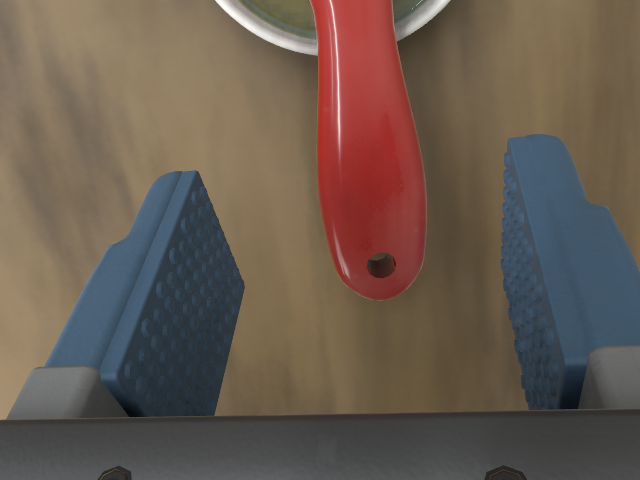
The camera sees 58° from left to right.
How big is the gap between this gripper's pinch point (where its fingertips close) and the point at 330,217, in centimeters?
3.6

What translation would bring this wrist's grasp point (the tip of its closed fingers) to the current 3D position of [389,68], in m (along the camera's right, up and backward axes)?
(0.010, 0.040, -0.021)

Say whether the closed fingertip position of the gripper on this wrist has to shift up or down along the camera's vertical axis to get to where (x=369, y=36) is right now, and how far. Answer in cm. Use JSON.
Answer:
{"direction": "up", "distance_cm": 4.8}

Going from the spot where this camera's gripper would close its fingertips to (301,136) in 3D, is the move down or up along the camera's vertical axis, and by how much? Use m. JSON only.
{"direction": "up", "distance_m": 0.031}

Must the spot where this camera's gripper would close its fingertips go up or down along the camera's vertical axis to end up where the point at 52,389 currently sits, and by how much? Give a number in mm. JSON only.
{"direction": "down", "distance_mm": 26}

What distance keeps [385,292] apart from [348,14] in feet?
0.260

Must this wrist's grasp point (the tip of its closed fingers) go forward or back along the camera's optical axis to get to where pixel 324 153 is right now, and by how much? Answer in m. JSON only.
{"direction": "forward", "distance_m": 0.029}

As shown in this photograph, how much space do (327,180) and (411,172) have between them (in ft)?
0.077

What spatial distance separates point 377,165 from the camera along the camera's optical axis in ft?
0.522

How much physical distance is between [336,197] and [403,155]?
0.022 metres

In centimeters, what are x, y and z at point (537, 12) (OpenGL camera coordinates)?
(7.1, 7.4, -18.9)

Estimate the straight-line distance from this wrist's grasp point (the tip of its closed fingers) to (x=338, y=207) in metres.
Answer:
0.034

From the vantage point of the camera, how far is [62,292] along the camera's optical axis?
214 mm

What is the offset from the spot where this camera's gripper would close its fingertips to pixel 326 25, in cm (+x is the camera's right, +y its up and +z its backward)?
(-0.7, 5.0, -1.7)

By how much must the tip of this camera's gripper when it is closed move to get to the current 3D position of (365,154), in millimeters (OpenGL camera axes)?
(4, 19, -27)

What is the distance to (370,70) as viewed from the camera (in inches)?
5.94

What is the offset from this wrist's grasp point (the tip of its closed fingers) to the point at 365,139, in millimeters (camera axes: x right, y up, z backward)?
(4, 23, -26)

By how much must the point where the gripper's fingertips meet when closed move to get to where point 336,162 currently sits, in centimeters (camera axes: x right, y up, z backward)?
(-0.4, 1.7, -2.8)

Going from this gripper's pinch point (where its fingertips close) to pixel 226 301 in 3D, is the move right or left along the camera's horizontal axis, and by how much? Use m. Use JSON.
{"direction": "left", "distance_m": 0.030}

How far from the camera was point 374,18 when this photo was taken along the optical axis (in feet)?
0.481
